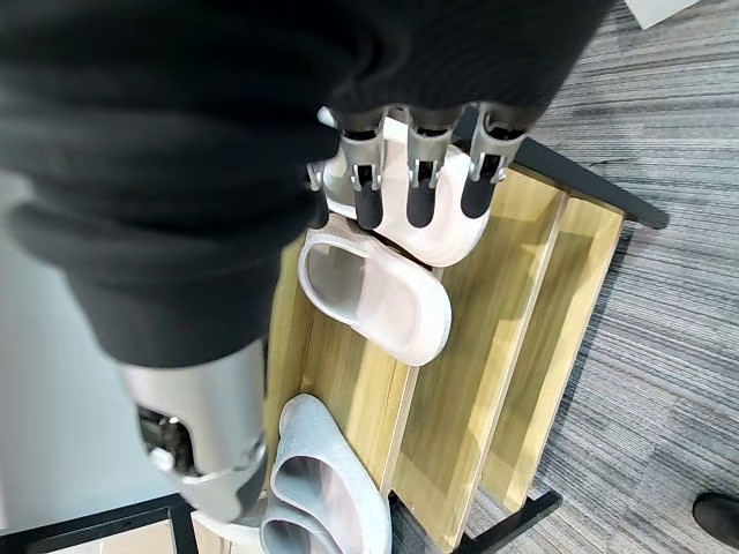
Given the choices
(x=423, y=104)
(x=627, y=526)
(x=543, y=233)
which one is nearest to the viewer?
(x=423, y=104)

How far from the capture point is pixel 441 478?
500mm

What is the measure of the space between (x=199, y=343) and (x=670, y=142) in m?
0.697

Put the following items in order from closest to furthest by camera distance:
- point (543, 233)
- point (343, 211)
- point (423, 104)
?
point (423, 104)
point (343, 211)
point (543, 233)

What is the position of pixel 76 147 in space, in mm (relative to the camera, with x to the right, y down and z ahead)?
(-29, -15, 37)

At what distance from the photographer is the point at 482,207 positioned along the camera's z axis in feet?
0.564

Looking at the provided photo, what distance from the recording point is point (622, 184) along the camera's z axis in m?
0.556

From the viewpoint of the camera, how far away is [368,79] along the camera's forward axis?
63 millimetres

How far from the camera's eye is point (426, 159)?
0.145 m

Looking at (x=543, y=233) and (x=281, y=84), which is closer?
(x=281, y=84)

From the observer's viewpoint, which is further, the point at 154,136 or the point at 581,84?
the point at 581,84

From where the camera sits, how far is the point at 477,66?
6.2 centimetres

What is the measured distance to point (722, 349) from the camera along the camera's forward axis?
1.521 feet

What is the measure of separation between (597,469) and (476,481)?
0.827 feet

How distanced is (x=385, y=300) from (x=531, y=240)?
0.656 ft

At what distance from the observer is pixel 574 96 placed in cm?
61.1

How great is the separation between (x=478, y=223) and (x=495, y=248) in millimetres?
212

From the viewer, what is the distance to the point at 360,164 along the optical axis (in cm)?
13.7

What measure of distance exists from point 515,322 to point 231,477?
41.5 cm

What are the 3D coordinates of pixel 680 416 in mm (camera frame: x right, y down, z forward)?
(450, 165, 494)

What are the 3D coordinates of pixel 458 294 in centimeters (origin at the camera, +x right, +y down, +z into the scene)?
(14.0, -0.2, 47.8)

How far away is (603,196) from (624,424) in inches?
14.75

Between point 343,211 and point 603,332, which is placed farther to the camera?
point 603,332
